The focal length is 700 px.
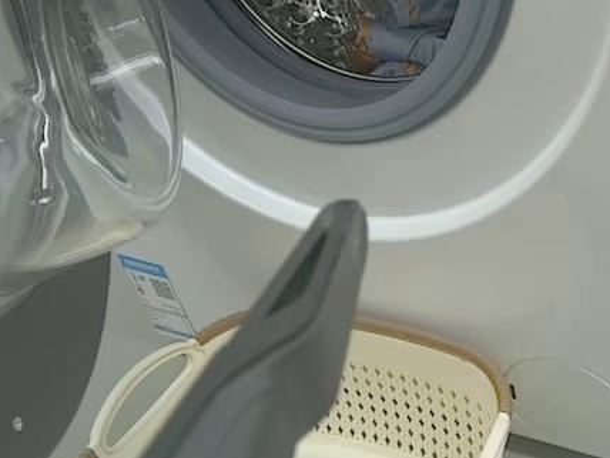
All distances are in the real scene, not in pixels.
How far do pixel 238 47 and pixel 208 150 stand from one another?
3.52 inches

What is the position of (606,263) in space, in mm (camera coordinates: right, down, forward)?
(198, 24, 441)

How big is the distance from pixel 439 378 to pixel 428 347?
0.030m

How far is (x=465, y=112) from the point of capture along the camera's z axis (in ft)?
1.521

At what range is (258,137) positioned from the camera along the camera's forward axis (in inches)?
23.29

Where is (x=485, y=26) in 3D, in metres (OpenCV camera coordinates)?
(0.107, -0.123, 0.415)

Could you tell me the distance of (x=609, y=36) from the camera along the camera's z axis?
1.183 ft

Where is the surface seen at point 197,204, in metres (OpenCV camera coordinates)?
(-0.090, -0.020, 0.650)

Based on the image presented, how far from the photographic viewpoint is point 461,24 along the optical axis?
42.4 cm

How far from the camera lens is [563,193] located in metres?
0.429

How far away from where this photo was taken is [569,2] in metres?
0.377

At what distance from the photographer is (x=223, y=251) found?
677 millimetres

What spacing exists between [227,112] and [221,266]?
0.161m

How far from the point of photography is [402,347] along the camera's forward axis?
58.7cm

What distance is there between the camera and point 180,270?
738 millimetres
